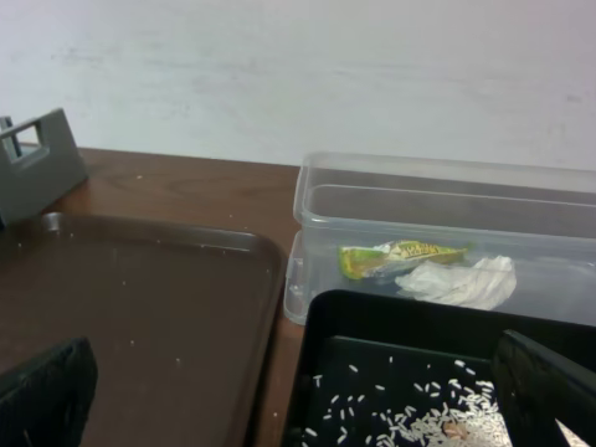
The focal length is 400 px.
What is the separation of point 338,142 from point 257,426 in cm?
43.0

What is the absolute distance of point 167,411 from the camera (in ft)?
0.852

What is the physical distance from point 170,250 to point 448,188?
0.281m

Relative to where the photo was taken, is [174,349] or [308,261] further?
[308,261]

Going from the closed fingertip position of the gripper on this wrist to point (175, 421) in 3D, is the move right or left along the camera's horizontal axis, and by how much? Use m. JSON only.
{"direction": "left", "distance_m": 0.075}

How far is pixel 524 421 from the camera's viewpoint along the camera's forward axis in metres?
0.085

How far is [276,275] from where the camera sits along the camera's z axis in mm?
384

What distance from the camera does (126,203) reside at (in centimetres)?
49.8

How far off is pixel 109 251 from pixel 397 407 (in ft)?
1.004

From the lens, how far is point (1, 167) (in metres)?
0.413

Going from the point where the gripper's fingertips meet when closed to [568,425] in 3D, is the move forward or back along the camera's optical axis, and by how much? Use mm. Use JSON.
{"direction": "back", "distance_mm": 23}

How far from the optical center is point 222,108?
0.590m

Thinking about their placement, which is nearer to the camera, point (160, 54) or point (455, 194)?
point (455, 194)

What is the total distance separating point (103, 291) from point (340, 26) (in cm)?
42.3

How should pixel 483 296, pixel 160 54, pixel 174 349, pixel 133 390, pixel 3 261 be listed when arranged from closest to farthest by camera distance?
pixel 133 390, pixel 174 349, pixel 483 296, pixel 3 261, pixel 160 54

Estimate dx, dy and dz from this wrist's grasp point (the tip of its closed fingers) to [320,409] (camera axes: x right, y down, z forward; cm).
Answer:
(1.8, 8.9, 17.4)

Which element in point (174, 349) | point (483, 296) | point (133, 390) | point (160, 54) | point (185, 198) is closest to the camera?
point (133, 390)

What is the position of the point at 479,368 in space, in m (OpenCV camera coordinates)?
(0.135, 0.108, 0.303)

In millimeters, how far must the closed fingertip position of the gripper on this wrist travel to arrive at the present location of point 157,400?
211

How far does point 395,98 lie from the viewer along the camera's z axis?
0.556 m

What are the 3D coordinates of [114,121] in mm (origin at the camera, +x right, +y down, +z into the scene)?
(-287, -161, 620)

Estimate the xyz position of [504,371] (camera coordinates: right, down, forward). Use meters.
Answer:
(0.046, 0.033, 0.092)

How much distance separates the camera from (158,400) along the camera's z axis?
0.873 ft

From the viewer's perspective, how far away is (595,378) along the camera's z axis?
0.231 ft

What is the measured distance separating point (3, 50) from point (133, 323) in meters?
0.527

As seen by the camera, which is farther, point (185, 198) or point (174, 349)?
point (185, 198)

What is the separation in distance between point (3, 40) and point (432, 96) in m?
0.627
